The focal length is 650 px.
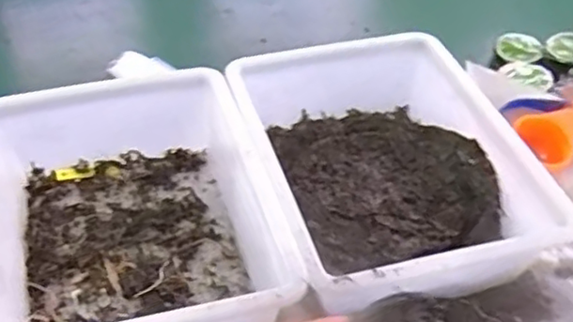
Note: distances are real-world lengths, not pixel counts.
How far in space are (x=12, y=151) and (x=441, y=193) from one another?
0.506 meters

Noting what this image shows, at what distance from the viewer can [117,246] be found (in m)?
0.700

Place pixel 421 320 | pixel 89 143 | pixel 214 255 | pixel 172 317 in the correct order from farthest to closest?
pixel 89 143 → pixel 214 255 → pixel 172 317 → pixel 421 320

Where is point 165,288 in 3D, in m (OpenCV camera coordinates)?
(-0.126, 0.133, 0.662)

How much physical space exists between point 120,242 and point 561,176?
552mm

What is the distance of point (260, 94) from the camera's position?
842mm

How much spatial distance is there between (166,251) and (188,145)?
174 mm

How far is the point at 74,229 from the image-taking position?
72.6 cm

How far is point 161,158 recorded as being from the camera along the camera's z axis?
2.710 feet

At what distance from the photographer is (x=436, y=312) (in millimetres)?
447

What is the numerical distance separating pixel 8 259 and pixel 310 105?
16.89 inches

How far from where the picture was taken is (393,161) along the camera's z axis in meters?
0.783

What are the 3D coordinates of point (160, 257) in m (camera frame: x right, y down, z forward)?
(-0.138, 0.106, 0.696)

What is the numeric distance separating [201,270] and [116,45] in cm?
211.0

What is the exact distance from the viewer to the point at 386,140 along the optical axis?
0.814m

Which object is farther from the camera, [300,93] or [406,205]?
[300,93]

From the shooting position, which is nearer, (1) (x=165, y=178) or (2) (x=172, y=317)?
(2) (x=172, y=317)

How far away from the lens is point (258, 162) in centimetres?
66.3

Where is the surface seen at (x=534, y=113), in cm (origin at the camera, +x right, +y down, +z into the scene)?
(32.3, -6.2, 85.9)

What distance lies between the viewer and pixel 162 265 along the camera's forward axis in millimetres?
685

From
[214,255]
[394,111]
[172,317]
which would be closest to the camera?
[172,317]

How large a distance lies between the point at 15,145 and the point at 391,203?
44.5 centimetres

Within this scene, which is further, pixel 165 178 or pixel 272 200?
pixel 165 178
